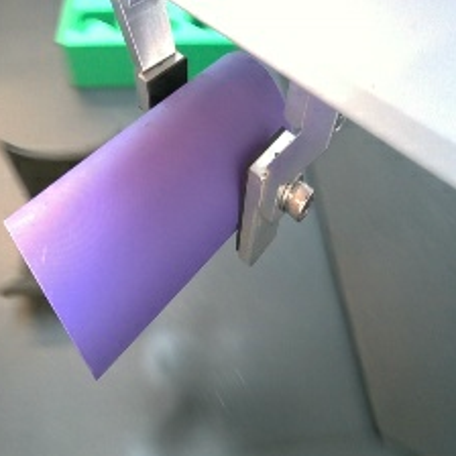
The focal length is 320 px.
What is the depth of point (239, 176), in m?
0.118
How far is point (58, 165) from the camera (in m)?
0.321
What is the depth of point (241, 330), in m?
0.309
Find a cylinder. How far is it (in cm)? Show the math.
Location: (112, 241)
Edges: (50, 300), (281, 123)
Apparent size = √((281 - 50)² + (300 - 123)²) = 291 px
Real size ≈ 9.7 cm
Depth = focal length · real size / apparent size = 320 · 9.7 / 291 = 10.7 cm
